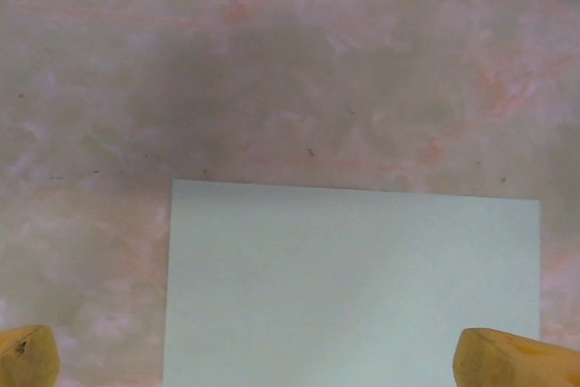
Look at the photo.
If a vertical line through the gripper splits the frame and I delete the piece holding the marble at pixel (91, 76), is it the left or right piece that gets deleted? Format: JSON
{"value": "left"}
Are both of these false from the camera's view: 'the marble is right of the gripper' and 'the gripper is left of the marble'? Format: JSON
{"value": "yes"}
